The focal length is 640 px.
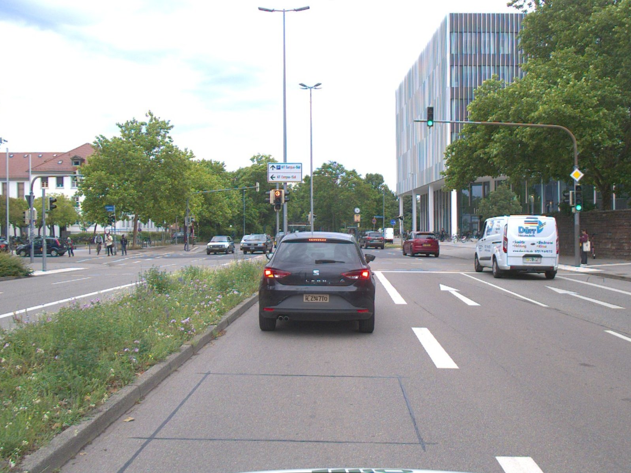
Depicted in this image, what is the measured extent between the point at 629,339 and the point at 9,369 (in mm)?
8019

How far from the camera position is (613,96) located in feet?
96.3

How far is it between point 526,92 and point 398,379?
26.6m

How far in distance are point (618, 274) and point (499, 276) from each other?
13.9 feet

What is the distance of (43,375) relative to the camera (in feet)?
19.8

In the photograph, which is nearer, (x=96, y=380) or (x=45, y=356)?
(x=96, y=380)

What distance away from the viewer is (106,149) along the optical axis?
202ft

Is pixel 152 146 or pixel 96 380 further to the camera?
pixel 152 146

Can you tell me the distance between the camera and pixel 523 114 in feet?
99.0

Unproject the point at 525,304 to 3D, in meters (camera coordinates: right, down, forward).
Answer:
(4.43, 1.36, 13.33)

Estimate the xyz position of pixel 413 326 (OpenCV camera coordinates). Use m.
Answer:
(1.56, 1.38, 10.18)

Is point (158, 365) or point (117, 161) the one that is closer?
point (158, 365)

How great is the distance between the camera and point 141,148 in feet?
199

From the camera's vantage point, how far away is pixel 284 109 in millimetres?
32271

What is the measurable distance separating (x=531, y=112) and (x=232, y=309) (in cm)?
2335

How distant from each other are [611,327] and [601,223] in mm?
24281

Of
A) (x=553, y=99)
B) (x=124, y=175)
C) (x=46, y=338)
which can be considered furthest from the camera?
(x=124, y=175)

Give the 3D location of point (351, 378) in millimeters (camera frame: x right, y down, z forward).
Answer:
(374, 1423, 6686)

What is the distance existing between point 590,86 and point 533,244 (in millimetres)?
12950

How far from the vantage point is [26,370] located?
6381 millimetres

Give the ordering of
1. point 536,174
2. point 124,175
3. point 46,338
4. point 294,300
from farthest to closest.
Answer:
point 124,175
point 536,174
point 294,300
point 46,338

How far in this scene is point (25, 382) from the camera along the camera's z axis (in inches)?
212

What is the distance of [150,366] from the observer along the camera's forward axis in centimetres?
663
